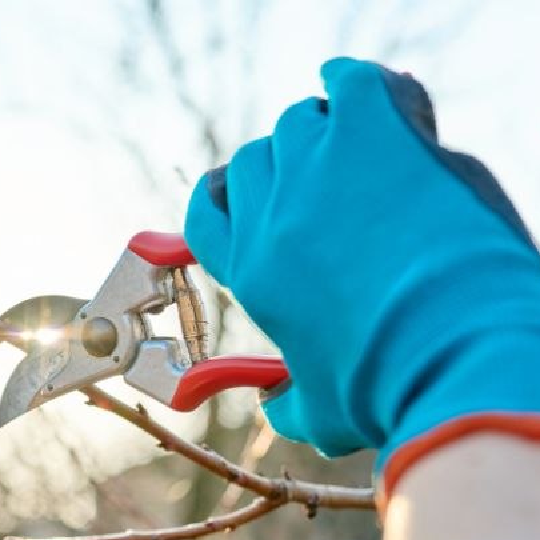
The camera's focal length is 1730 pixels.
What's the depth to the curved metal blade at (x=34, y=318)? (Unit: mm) Depth: 873 mm.
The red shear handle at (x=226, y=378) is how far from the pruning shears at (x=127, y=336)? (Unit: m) Close to 0.063 m.
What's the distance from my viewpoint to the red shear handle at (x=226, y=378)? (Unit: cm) 79.3 cm, roughly.
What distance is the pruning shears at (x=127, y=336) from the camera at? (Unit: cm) Roughly 83.3 cm from the viewpoint.
